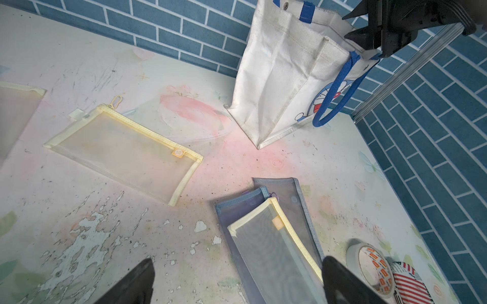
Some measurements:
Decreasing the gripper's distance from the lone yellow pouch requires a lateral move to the left.
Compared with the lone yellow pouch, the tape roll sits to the right in the photo.
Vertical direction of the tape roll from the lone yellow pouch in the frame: down
